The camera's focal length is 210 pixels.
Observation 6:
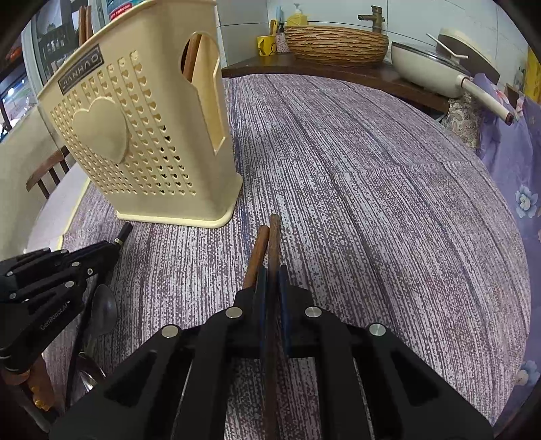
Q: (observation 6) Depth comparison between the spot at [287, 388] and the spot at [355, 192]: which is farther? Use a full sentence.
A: Out of the spot at [287, 388] and the spot at [355, 192], the one further from the camera is the spot at [355, 192].
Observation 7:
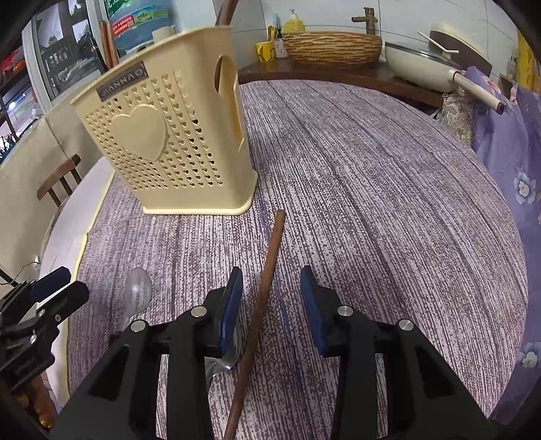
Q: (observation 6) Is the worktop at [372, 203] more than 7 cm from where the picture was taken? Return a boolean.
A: True
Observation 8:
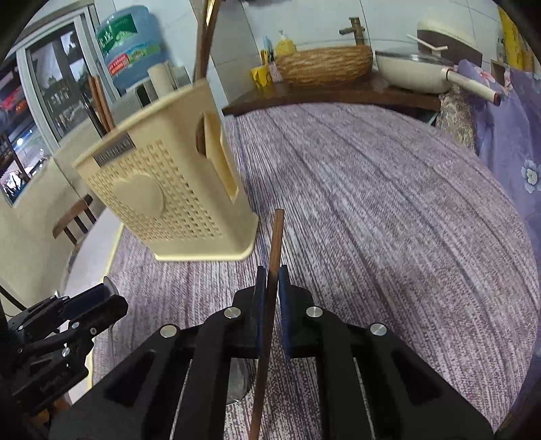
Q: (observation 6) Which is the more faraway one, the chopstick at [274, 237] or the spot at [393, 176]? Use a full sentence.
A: When the chopstick at [274, 237] and the spot at [393, 176] are compared by camera distance, the farther is the spot at [393, 176].
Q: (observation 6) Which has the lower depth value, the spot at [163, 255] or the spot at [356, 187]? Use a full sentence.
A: Looking at the spot at [163, 255] and the spot at [356, 187], what sits nearer the lens is the spot at [163, 255].
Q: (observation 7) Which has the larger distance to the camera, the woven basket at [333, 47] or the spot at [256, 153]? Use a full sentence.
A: Given the woven basket at [333, 47] and the spot at [256, 153], the farther one from the lens is the woven basket at [333, 47].
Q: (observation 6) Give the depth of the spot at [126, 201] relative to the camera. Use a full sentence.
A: In camera coordinates, the spot at [126, 201] has a depth of 15.1 cm.
